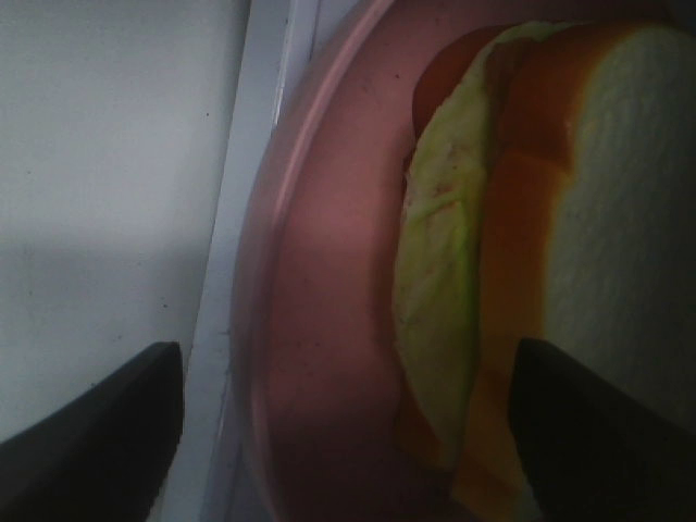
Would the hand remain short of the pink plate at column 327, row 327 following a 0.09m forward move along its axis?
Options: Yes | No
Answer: No
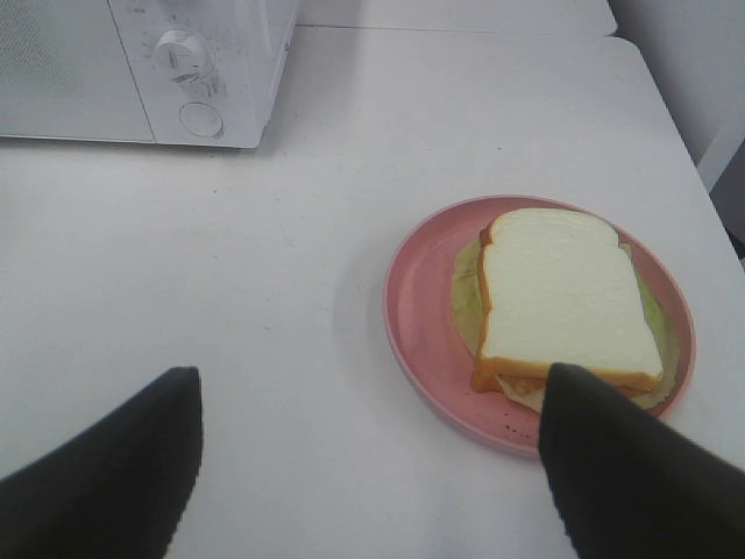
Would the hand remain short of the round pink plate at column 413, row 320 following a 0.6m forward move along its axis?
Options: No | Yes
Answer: No
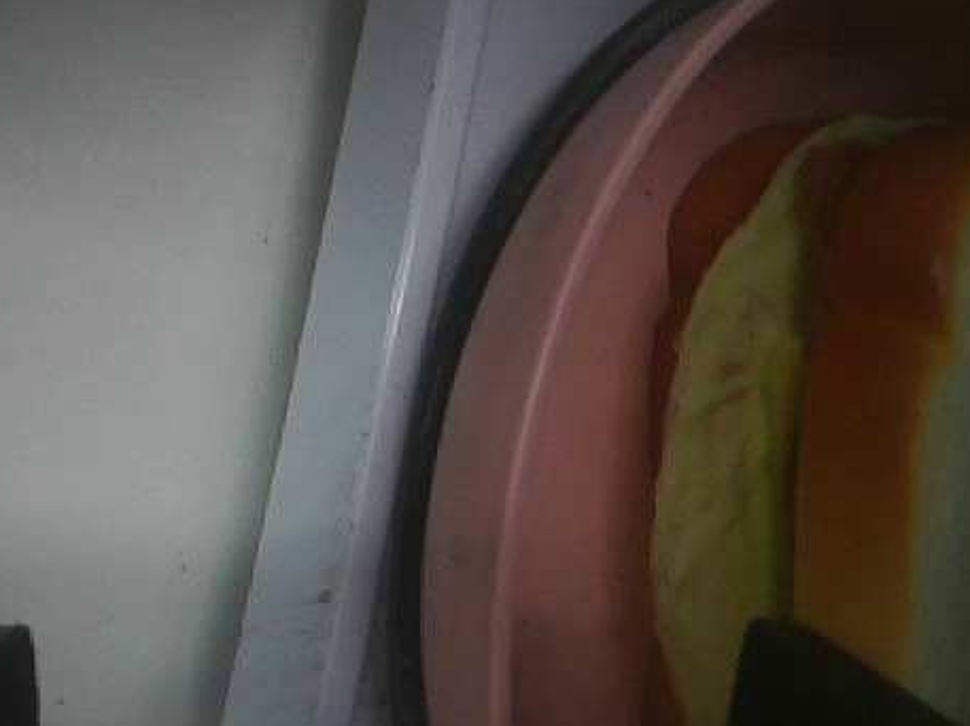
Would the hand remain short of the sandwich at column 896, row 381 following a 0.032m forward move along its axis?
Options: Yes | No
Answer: Yes
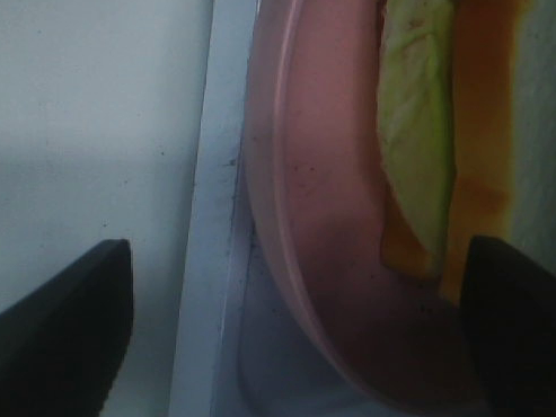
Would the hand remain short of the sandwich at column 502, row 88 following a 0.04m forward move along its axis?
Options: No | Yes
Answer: Yes
